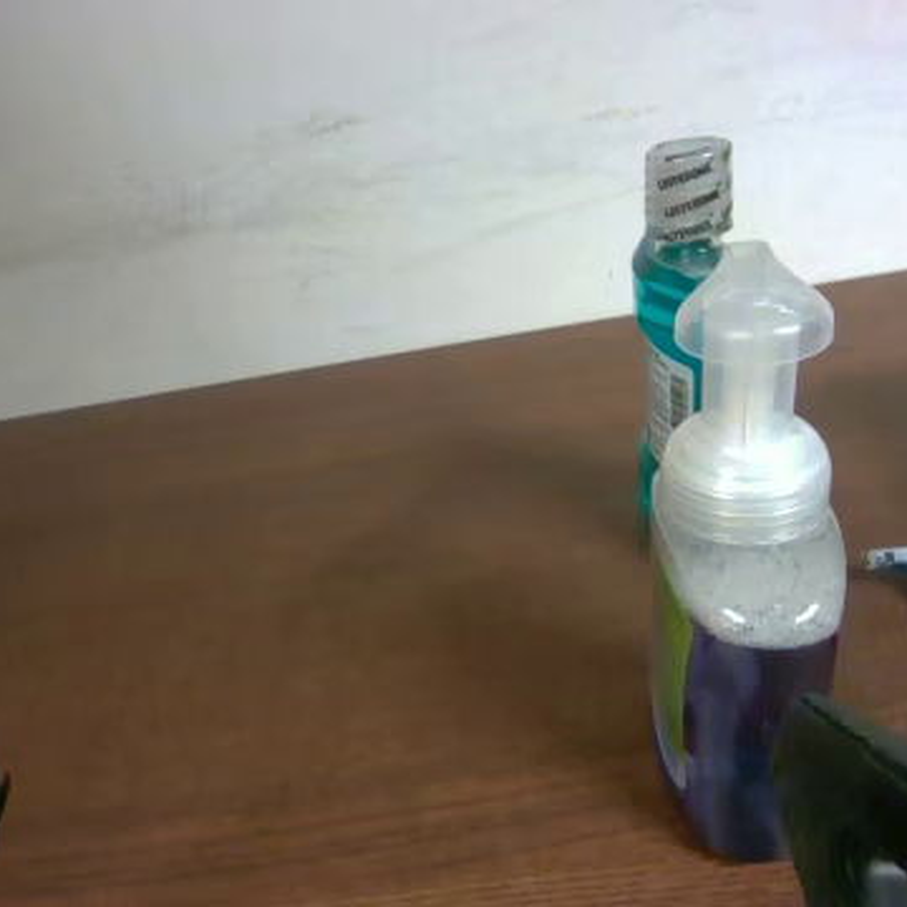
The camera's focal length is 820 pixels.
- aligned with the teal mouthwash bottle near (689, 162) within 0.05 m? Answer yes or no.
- no
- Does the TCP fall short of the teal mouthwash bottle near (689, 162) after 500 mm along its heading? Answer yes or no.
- no
